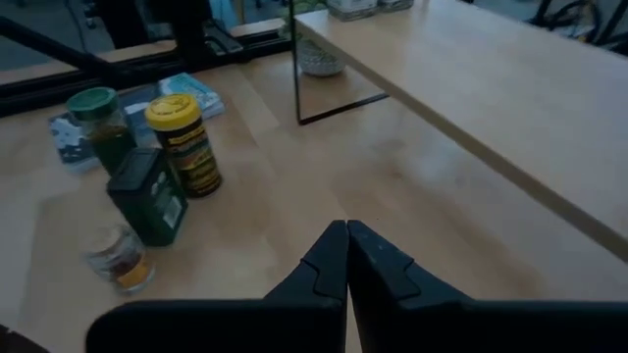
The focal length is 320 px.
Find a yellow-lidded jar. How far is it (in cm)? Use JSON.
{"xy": [173, 112], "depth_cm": 29.2}
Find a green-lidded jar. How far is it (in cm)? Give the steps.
Location: (94, 108)
Endpoints: (88, 137), (124, 115)
Size in pixels = sqrt((124 - 88)**2 + (137 - 115)**2) = 42 px
Real size ~ 4.1 cm
Distance = focal length * real size / size in pixels = 320 * 4.1 / 42 = 31.2 cm
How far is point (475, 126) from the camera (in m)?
0.211
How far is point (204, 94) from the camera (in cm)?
48.9
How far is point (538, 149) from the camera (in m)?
0.192
